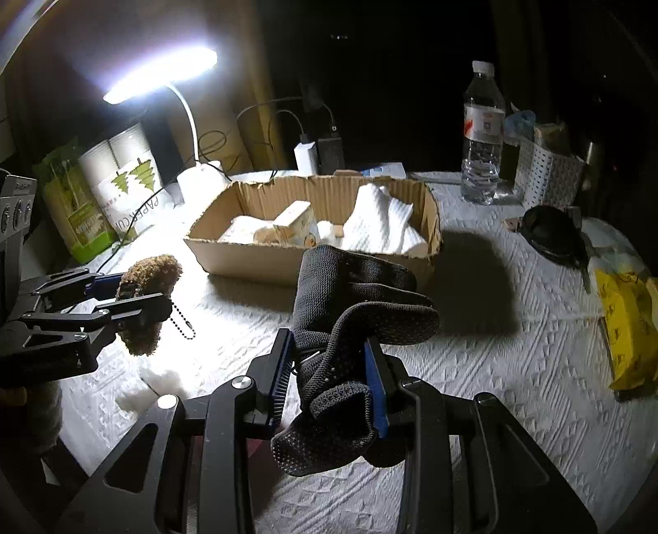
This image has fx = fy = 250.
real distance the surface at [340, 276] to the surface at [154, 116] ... 54 cm
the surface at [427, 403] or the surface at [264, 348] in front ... the surface at [427, 403]
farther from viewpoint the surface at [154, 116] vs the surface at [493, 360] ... the surface at [154, 116]
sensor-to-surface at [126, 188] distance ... 35 cm
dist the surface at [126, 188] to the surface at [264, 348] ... 40 cm
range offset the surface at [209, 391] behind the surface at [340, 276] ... 6 cm
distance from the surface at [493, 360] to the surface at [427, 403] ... 16 cm
